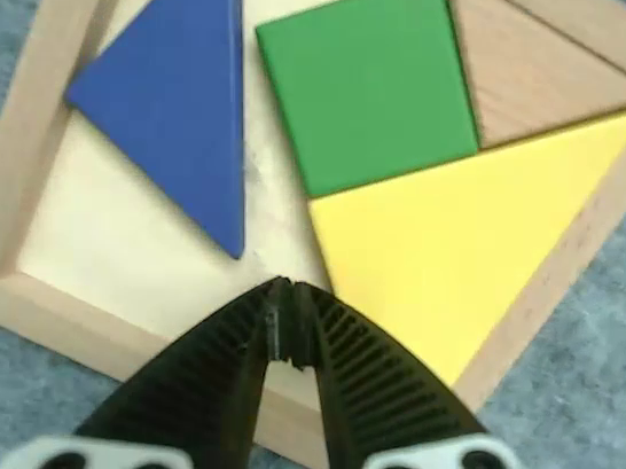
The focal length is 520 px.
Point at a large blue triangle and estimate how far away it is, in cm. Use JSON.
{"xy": [173, 108], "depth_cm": 10.3}
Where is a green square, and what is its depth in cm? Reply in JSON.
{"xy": [369, 80], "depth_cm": 9.9}
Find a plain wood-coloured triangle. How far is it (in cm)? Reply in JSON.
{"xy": [530, 69], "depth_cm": 9.9}
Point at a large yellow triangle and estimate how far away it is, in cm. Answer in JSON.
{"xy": [450, 251], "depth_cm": 10.7}
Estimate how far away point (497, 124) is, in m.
0.101
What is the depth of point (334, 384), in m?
0.089
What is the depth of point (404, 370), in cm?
9.2
